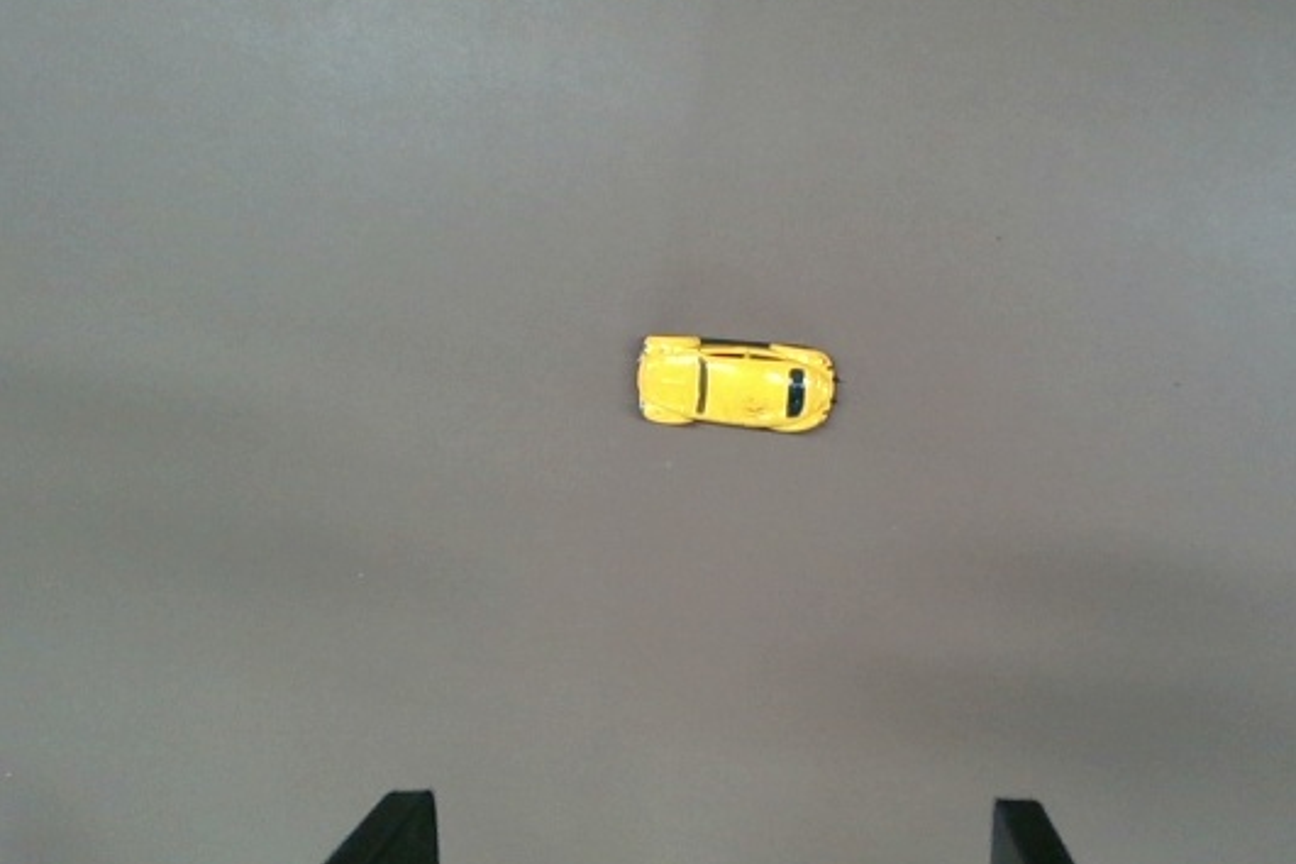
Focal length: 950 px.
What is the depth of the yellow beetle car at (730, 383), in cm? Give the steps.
True span ~ 10.5 cm
Endpoints: (637, 377), (832, 390)
Span in the image = sqrt((832 - 637)**2 + (390 - 377)**2) = 195 px
Depth = focal length * true span / span in the image = 950 * 10.5 / 195 = 51.2 cm
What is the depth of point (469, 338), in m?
0.525
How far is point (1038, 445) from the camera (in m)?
0.530
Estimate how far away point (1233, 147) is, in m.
0.494
